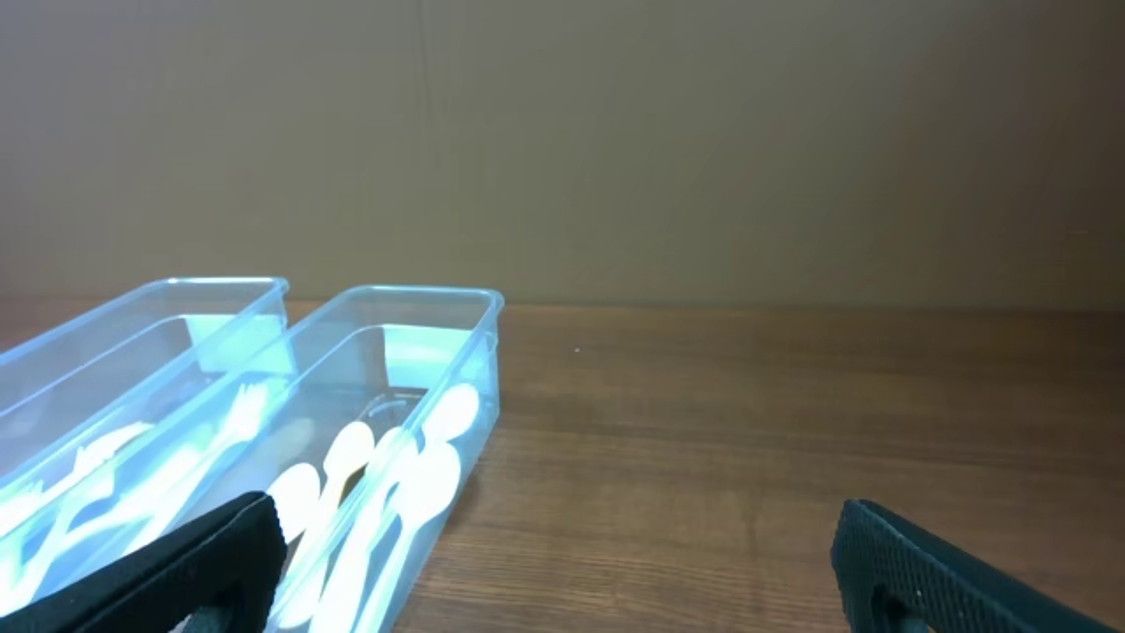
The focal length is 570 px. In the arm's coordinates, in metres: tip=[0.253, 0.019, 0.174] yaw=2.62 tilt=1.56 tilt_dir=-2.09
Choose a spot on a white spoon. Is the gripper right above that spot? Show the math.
White spoon: pixel (428, 491)
Where the gripper would land: below the picture
Error right in the picture ≈ -0.080 m
Error up in the picture ≈ 0.178 m
Picture right, in the arm's axes = (cos(yaw), sin(yaw)) = (cos(2.62), sin(2.62)) = (-0.867, 0.498)
Picture up, in the arm's axes = (-sin(yaw), cos(yaw)) = (-0.498, -0.867)
Move = error right × picture right + error up × picture up = -0.080 × (-0.867, 0.498) + 0.178 × (-0.498, -0.867) = (-0.019, -0.194) m
New position = tip + move = (0.253, 0.019) + (-0.019, -0.194) = (0.234, -0.175) m
Distance to move = √((-0.019)² + (-0.194)²) = 0.195 m
Lined up (within 0.02 m)? 0.195 ≥ 0.02, so no
